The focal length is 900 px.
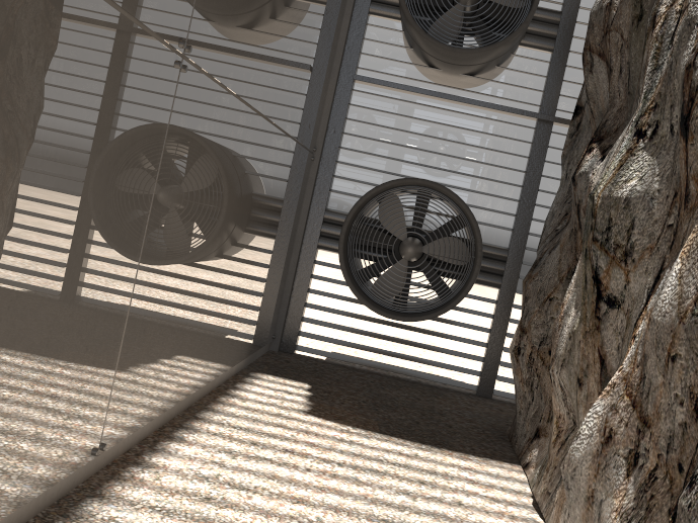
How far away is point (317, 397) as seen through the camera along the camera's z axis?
9.10 metres

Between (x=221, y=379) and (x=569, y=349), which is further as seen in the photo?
(x=221, y=379)

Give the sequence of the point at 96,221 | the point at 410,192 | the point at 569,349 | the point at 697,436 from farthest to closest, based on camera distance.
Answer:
1. the point at 410,192
2. the point at 569,349
3. the point at 96,221
4. the point at 697,436

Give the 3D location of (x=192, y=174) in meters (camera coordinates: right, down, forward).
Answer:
(-1.03, -0.58, 5.99)

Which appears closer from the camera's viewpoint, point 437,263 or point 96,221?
point 96,221

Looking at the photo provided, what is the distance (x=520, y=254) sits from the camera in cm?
1118

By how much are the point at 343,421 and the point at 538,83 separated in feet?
17.6

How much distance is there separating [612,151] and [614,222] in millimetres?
1288

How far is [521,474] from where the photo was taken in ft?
25.1

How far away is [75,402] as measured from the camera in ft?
15.6

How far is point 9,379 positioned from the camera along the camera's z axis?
3.89m

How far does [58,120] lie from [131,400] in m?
2.46

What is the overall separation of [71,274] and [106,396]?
46.7 inches

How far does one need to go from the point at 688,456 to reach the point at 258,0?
4.50m

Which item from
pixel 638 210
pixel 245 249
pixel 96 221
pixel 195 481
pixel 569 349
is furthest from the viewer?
pixel 245 249

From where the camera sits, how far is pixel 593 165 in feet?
24.0

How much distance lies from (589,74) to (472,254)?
258 centimetres

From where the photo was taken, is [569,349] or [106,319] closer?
[106,319]

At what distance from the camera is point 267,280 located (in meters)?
9.92

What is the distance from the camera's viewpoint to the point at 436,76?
1135 cm

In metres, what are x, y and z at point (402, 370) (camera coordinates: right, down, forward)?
(0.68, 1.38, 11.36)

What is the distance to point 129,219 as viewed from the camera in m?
4.94

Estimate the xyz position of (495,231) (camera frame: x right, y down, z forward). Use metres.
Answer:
(1.87, -0.39, 11.33)
